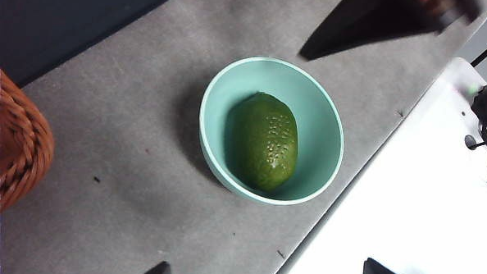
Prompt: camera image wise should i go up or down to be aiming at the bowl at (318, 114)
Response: Direction: up.

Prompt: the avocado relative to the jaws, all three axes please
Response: The avocado is 0.4 cm left, 0.1 cm up and 17.1 cm forward.

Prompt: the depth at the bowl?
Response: Maybe 32.4 cm.

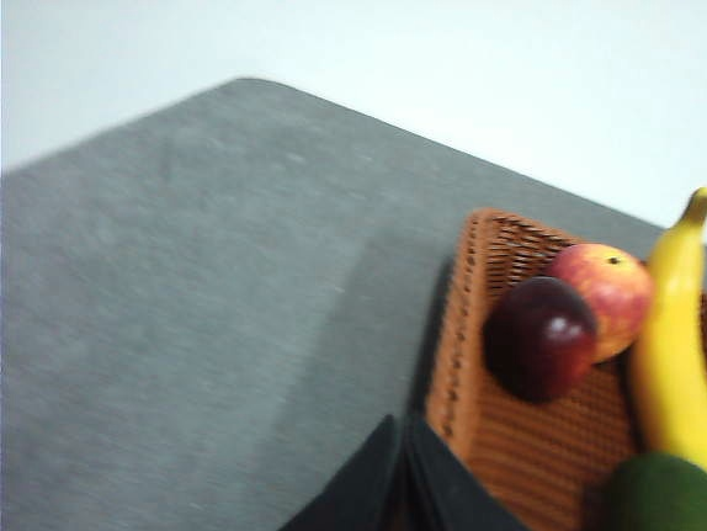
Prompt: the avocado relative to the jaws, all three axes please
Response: The avocado is 10.1 cm right, 8.6 cm down and 6.5 cm forward.

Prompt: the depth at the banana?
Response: Maybe 33.4 cm.

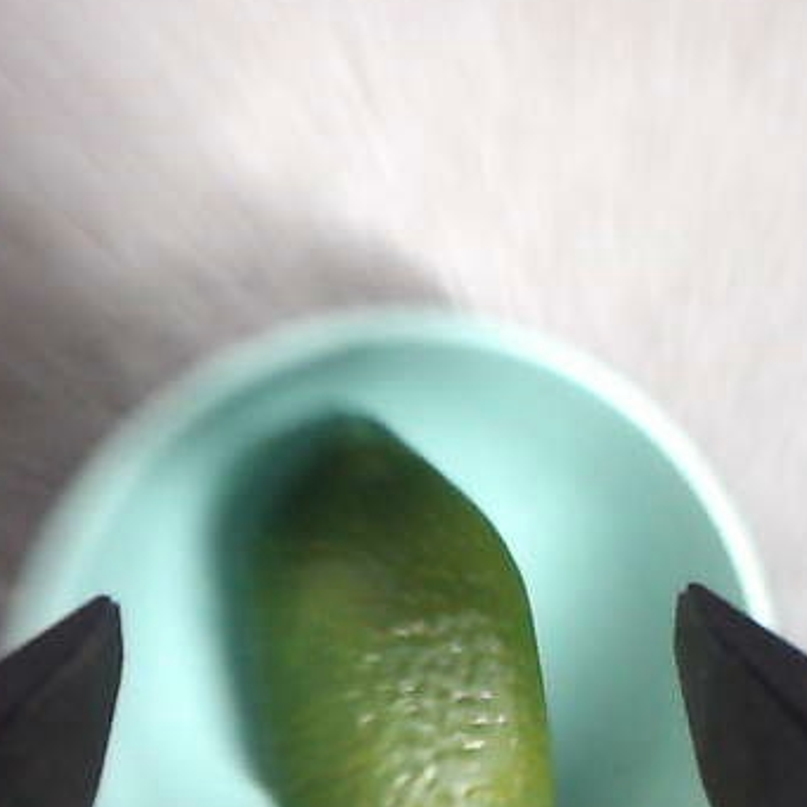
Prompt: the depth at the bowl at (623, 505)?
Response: Maybe 19.8 cm.

